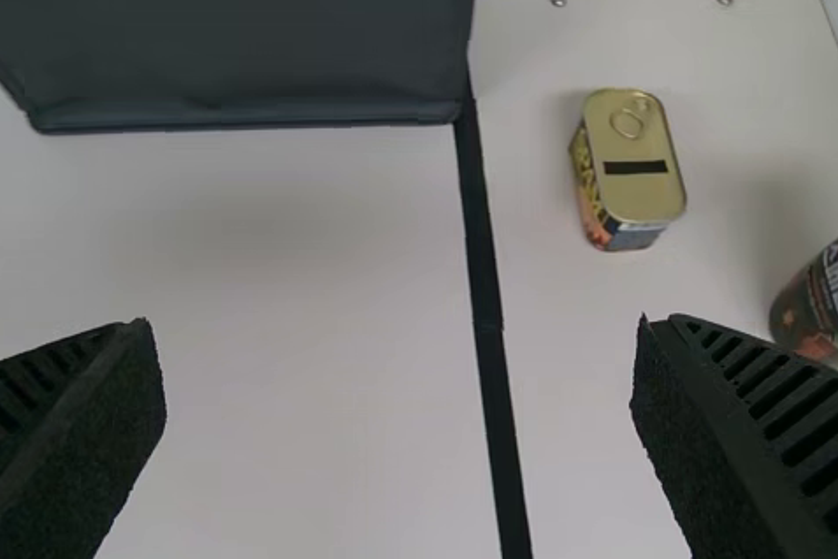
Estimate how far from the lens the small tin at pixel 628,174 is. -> 43.4 centimetres
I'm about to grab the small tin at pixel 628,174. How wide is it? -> 6.3 centimetres
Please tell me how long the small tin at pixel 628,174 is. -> 10.8 centimetres
